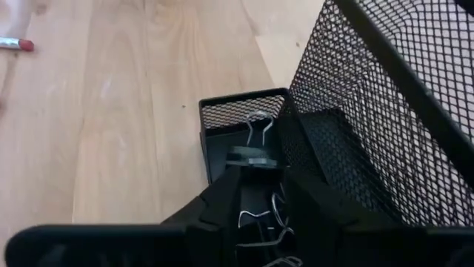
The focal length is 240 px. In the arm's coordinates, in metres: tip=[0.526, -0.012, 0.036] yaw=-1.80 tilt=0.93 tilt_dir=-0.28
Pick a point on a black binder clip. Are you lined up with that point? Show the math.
Black binder clip: pixel (252, 156)
Spot straight below the gripper: (252, 200)
Gap right in the picture ≈ 0.000 m
Gap up in the picture ≈ 0.024 m
Picture right, in the arm's axes = (cos(yaw), sin(yaw)) = (cos(-1.80), sin(-1.80)) = (-0.227, -0.974)
Picture up, in the arm's axes = (-sin(yaw), cos(yaw)) = (0.974, -0.227)
Move = gap right × picture right + gap up × picture up = 0.000 × (-0.227, -0.974) + 0.024 × (0.974, -0.227) = (0.023, -0.005) m
Target = tip + move = (0.526, -0.012) + (0.023, -0.005) = (0.549, -0.017) m
Distance to move = √(0.023² + (-0.005)²) = 0.024 m
Lined up (within 0.02 m)? 0.024 ≥ 0.02, so no
